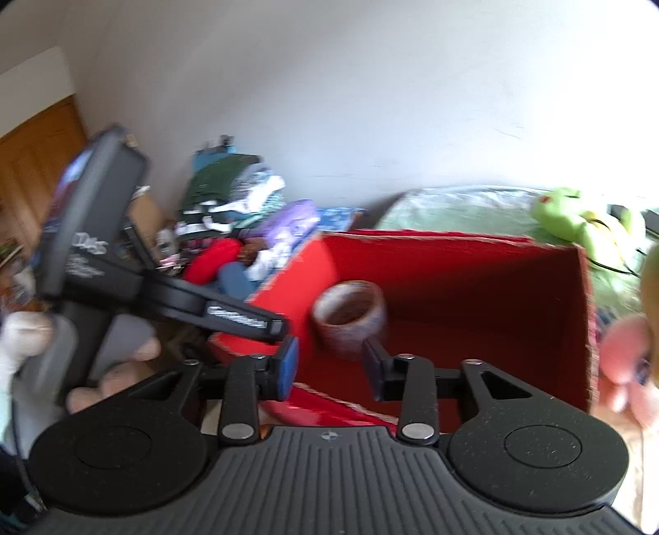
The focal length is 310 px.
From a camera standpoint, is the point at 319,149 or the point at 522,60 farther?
the point at 319,149

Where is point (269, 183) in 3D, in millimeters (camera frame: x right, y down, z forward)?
(-173, -235, 828)

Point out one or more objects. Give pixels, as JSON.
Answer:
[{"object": "pink plush", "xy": [626, 361]}, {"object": "tape roll", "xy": [349, 316]}]

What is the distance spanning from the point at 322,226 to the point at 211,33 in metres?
0.756

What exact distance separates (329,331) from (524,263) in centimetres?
22.0

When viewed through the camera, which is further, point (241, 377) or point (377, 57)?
point (377, 57)

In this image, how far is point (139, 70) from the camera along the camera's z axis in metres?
0.998

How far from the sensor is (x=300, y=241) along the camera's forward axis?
0.712m

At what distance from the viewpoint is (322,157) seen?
0.830 metres

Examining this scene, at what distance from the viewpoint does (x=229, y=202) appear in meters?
0.749

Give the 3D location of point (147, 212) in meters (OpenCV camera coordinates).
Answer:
(-0.760, -0.230, 1.096)

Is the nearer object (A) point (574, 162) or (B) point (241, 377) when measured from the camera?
(B) point (241, 377)

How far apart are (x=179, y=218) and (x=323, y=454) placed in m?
0.883

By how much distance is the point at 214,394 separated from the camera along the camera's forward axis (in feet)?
0.272

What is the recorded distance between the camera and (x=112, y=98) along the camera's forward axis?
1256mm

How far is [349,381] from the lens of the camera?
0.338 m

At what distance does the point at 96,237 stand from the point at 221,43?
968 mm

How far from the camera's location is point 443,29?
1.487 feet
